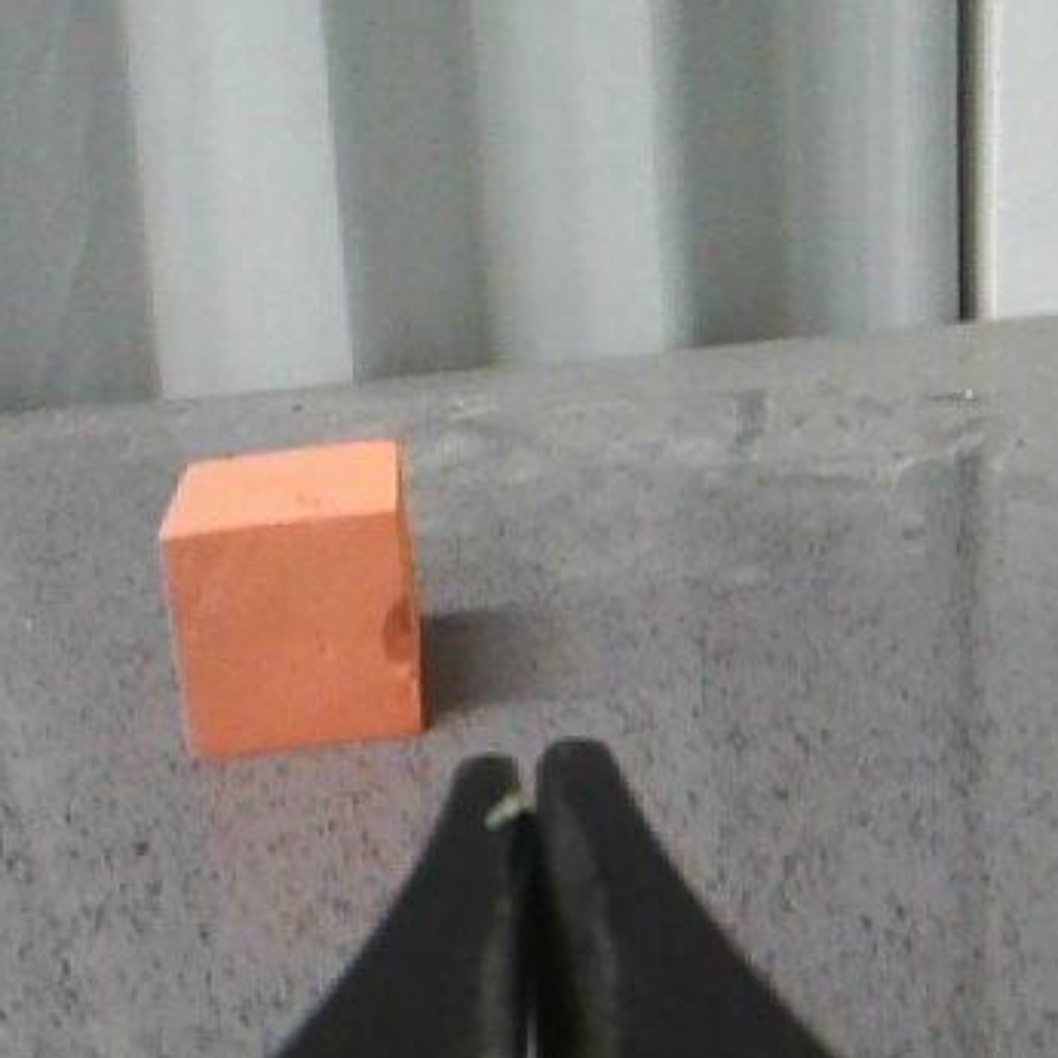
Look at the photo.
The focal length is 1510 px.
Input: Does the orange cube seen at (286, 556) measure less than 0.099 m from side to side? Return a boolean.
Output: true
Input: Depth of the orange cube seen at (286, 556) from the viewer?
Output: roughly 0.374 m
